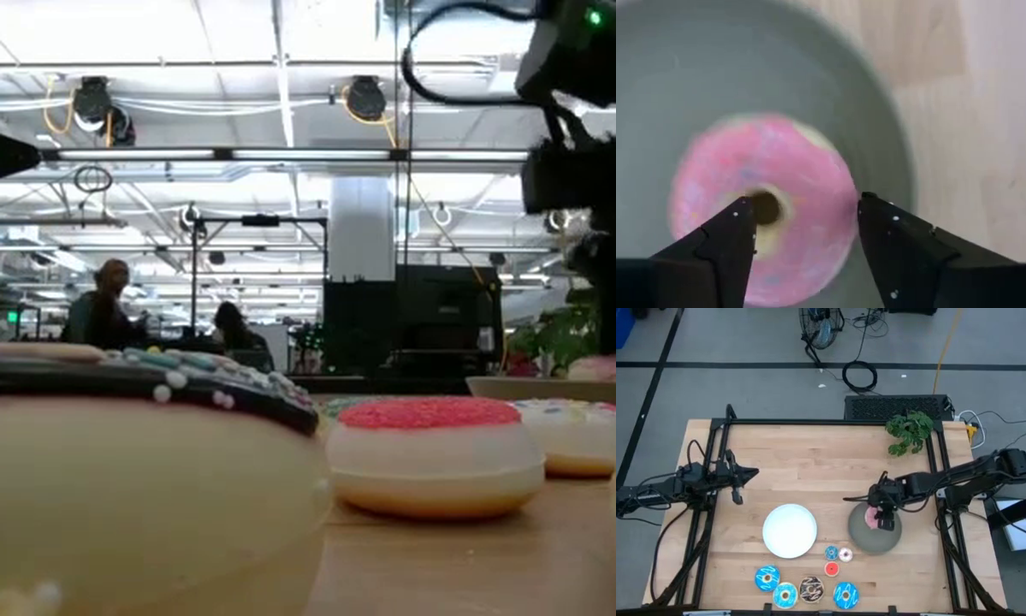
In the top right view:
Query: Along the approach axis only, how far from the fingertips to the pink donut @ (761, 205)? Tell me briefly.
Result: 0.9 cm from the fingertips.
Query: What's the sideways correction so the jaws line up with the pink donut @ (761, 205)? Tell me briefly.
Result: Close to 1.9 cm to the left.
